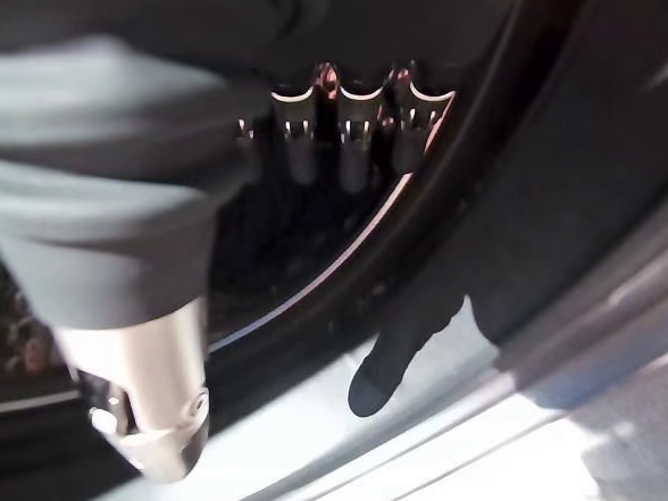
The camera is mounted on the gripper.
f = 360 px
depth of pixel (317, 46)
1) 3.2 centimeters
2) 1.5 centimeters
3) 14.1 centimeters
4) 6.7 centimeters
4
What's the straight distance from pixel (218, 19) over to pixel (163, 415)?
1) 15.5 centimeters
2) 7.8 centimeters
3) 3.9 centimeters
2
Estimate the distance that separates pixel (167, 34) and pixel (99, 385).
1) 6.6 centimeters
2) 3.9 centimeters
1
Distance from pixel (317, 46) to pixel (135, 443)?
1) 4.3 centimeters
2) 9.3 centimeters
2
